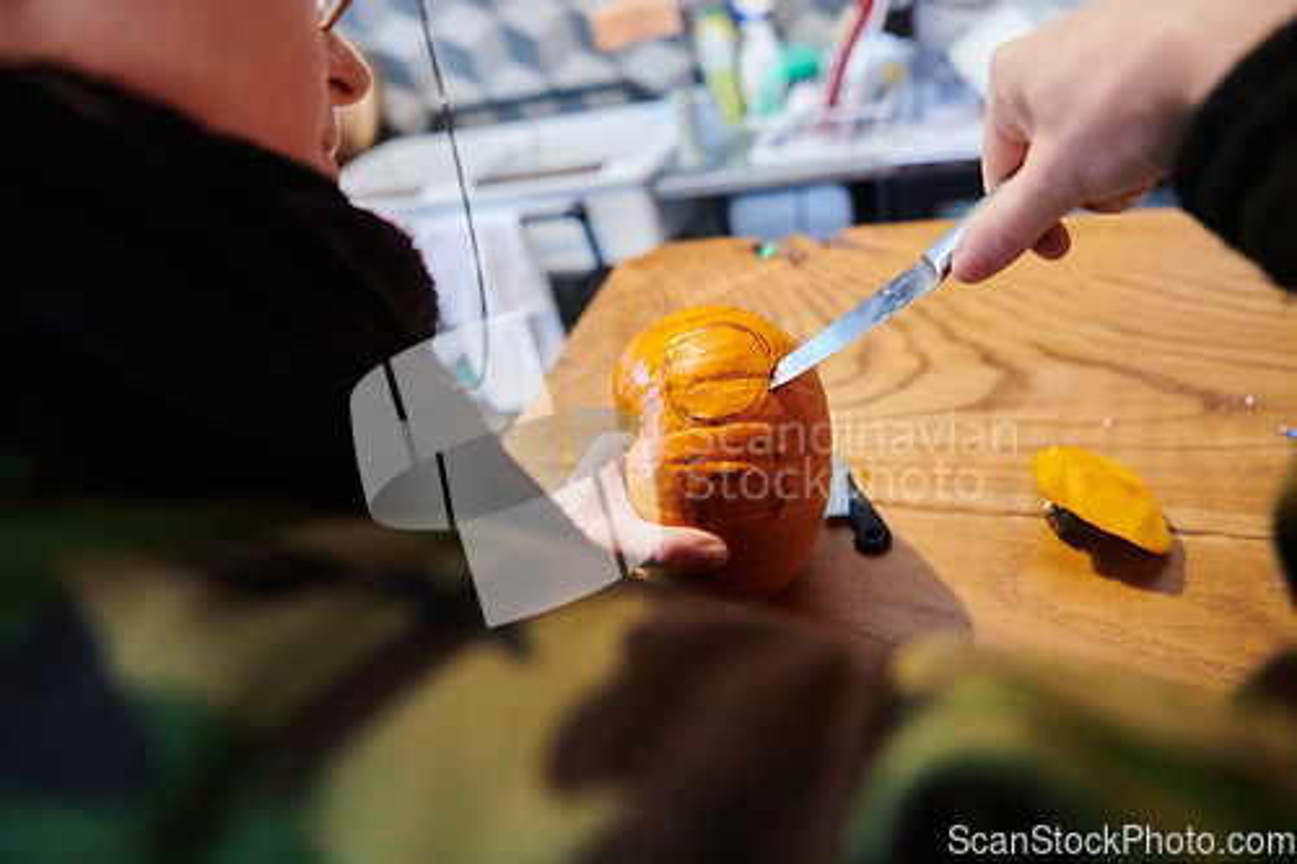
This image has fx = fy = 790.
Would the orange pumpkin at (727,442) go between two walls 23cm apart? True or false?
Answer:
True.
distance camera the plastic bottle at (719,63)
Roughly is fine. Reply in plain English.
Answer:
The z-distance from the camera to the plastic bottle at (719,63) is 133cm.
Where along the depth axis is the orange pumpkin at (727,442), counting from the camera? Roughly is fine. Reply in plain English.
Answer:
Measured from the camera, the orange pumpkin at (727,442) is 44cm away.
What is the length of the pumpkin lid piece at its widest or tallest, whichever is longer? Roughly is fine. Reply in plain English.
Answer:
At its longest, the pumpkin lid piece measures roughly 10cm.
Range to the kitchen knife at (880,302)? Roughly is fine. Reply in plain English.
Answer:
Judging by eye, the kitchen knife at (880,302) is 38cm from the camera.
